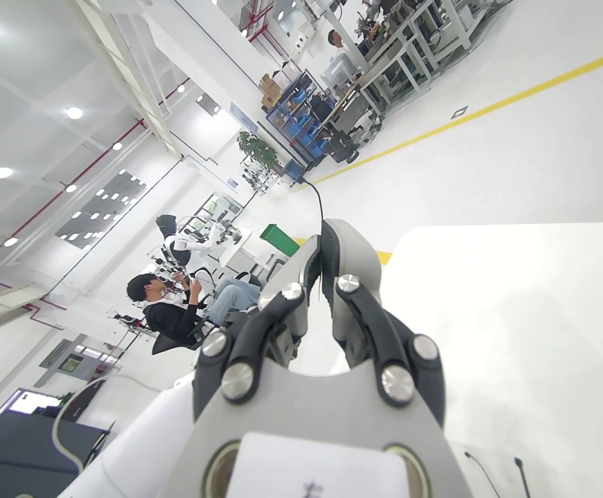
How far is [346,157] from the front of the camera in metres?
3.627

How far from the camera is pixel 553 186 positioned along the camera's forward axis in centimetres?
102.0

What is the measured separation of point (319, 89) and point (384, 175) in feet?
9.786

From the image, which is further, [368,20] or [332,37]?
[332,37]

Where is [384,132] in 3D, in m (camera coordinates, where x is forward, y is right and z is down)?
(3.192, 0.986, -1.537)

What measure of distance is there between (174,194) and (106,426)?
4832mm

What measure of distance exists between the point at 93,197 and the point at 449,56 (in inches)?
300.11

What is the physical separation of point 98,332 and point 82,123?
4484 mm

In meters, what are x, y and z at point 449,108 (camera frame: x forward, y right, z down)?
(2.198, 1.359, -1.307)

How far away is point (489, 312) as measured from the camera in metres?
0.305

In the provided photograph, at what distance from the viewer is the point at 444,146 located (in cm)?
185.9

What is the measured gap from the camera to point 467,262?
0.375 metres

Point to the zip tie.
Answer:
(320, 203)

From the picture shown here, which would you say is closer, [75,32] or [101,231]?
[75,32]

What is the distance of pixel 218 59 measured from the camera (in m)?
3.858

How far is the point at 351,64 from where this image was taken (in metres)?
3.583

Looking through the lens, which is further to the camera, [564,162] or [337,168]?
[337,168]

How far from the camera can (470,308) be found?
325 mm
